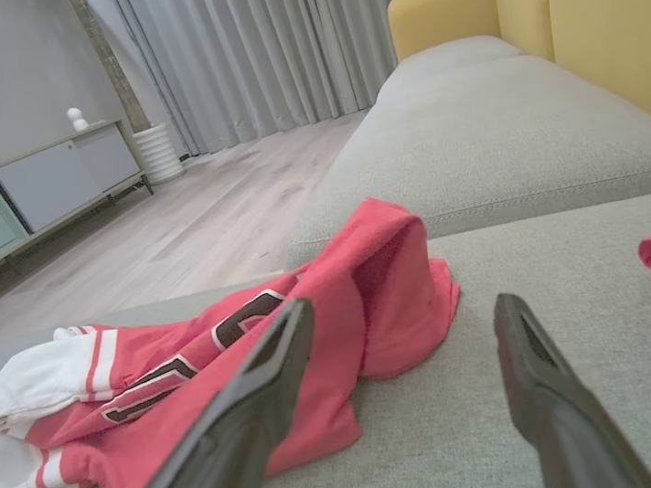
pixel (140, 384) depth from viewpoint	257 mm
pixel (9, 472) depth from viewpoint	283 mm
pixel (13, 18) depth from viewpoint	2873 mm
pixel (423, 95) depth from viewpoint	1099 mm
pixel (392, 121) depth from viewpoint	933 mm
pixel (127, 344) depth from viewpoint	329 mm
